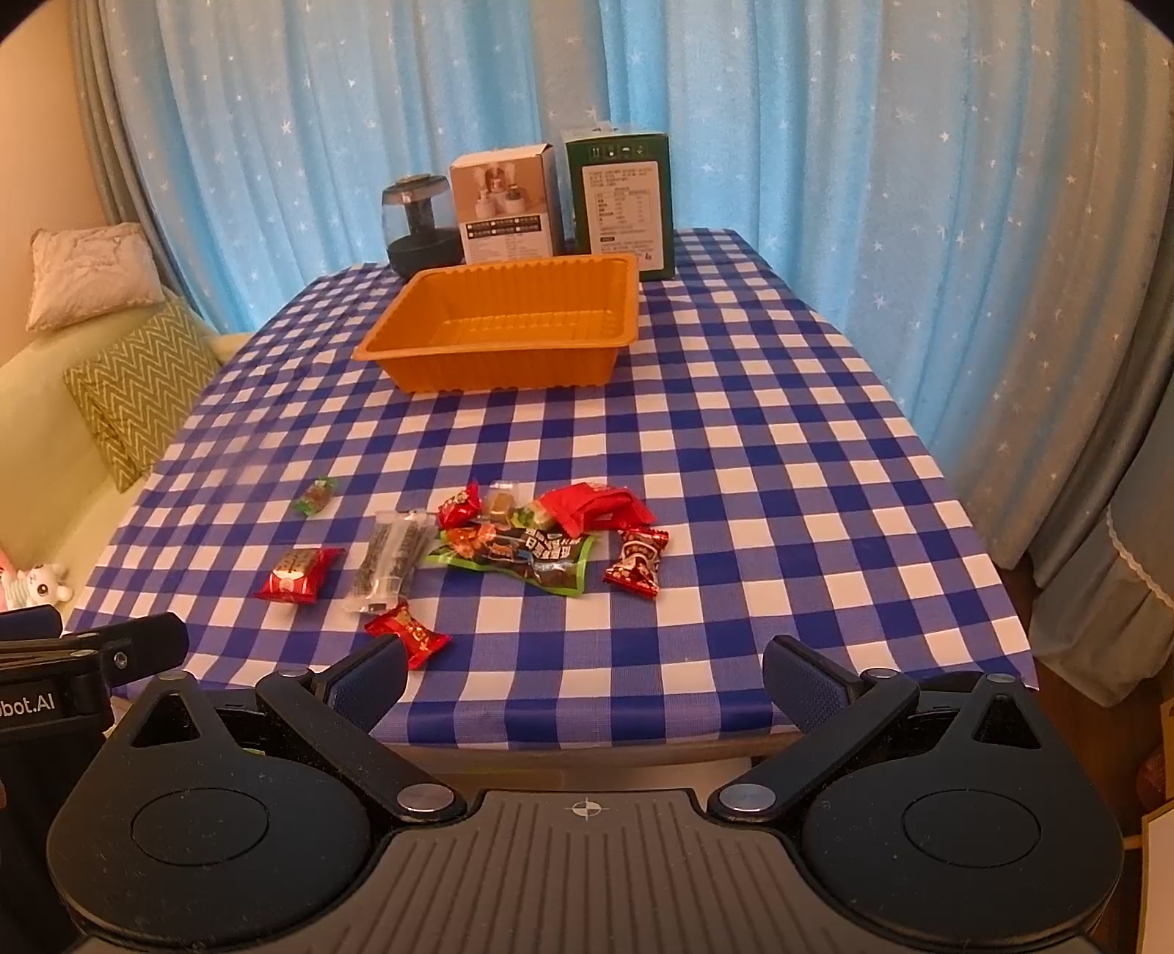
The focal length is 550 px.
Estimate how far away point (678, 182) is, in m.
0.851
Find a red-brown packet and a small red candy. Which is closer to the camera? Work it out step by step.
Red-brown packet: at (397, 621), depth ≈ 32.8 cm
Small red candy: at (462, 508), depth ≈ 39.6 cm
Depths: 32.8 < 39.6
Closer to the camera: red-brown packet
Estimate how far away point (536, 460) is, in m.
0.455
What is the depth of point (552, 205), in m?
0.705
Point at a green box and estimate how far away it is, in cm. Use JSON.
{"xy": [621, 183], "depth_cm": 60.7}
